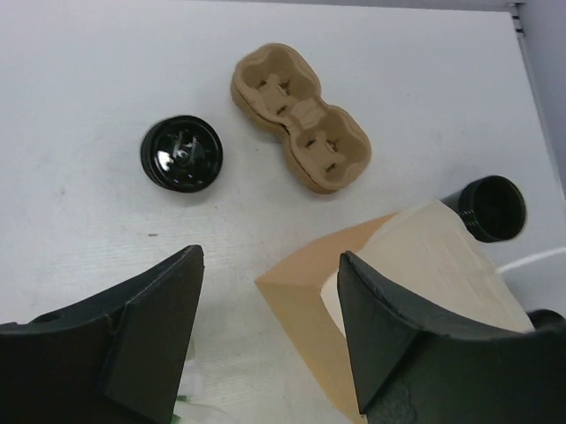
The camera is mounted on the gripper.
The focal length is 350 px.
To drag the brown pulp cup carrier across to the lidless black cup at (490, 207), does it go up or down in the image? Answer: Down.
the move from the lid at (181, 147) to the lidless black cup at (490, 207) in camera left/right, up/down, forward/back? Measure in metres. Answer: Right: 0.419 m / down: 0.068 m / forward: 0.084 m.
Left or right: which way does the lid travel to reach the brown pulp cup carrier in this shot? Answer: Right.
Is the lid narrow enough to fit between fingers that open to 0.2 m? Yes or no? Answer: Yes.
